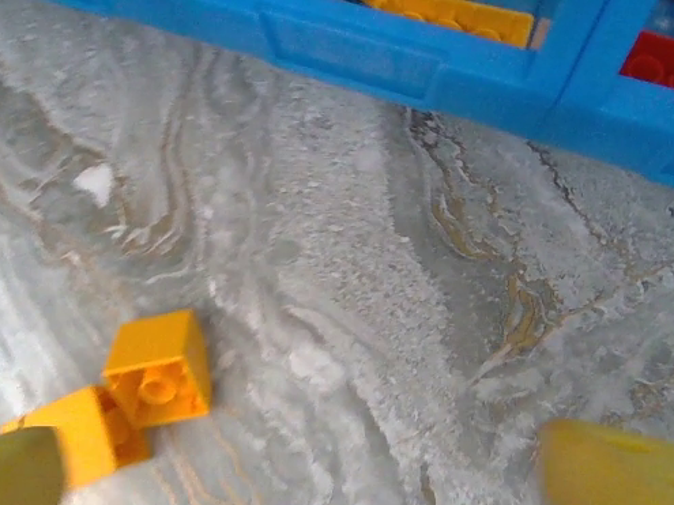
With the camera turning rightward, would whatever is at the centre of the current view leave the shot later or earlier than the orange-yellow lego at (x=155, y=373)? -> Later.
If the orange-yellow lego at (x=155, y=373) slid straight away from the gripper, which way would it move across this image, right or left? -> Left.
